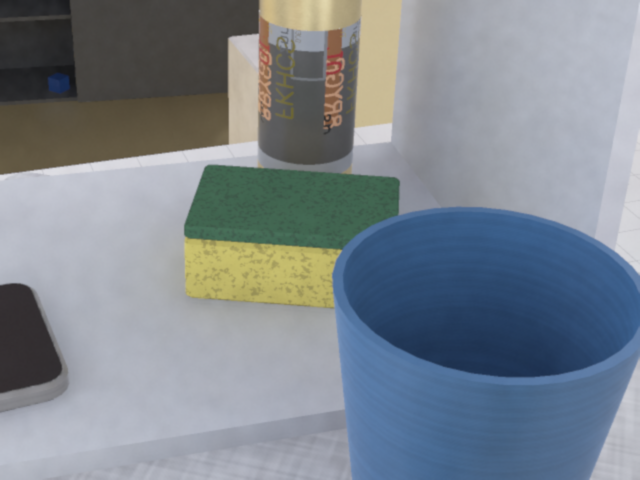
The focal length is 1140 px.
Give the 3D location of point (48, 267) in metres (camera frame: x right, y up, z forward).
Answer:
(-0.116, -0.012, 0.489)

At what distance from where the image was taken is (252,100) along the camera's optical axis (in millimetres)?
2001

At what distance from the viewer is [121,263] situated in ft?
1.619

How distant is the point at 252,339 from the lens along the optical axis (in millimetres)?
450

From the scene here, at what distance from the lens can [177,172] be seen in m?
0.567

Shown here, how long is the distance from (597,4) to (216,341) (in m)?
0.190

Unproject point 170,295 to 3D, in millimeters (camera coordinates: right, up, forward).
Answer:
(-62, -23, 474)

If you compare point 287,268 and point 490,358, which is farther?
point 287,268

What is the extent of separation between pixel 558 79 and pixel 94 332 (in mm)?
203

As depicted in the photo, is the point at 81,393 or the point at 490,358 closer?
the point at 490,358

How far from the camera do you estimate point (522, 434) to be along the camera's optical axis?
0.292 m

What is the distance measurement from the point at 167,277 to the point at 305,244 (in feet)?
0.226

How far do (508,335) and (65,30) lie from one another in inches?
89.48

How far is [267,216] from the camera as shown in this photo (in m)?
0.463

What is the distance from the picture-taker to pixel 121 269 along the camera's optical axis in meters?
0.489

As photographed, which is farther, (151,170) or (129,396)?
(151,170)

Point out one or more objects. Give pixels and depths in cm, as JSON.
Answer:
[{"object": "sponge", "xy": [277, 231], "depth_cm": 45.3}]

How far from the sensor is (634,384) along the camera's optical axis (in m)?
0.450
